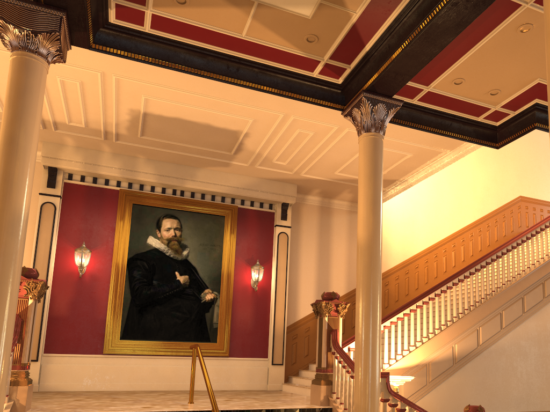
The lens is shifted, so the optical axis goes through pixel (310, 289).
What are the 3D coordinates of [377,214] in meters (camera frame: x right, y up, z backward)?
(0.88, 1.02, -6.40)

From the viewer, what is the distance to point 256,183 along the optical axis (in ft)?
34.9

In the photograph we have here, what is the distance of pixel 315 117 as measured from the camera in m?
7.96

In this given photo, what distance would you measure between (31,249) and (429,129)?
25.8 feet

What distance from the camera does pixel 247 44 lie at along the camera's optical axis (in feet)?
19.6

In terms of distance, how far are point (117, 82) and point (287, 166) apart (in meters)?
3.82

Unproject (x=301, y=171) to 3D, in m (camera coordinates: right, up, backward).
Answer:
(-0.27, 2.58, -10.29)

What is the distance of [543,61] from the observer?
244 inches

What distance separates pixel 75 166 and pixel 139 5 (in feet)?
15.8

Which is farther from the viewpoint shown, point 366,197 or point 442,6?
point 366,197

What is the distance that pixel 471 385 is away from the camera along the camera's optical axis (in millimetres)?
8378

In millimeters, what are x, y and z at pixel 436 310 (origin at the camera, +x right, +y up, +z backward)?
(2207, -385, -8248)

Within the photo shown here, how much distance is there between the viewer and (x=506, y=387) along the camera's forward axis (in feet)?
28.5

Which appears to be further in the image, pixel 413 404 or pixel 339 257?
pixel 339 257

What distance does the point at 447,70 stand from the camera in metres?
6.42

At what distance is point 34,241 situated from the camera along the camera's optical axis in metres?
9.04

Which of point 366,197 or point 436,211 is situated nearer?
point 366,197

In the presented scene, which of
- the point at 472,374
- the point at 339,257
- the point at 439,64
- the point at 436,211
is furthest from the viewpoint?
the point at 436,211

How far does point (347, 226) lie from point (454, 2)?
24.5ft

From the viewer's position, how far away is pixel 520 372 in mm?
8860

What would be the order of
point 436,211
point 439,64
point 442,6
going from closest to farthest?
point 442,6, point 439,64, point 436,211

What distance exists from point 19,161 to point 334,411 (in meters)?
5.07

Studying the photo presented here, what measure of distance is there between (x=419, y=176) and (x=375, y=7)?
5207mm
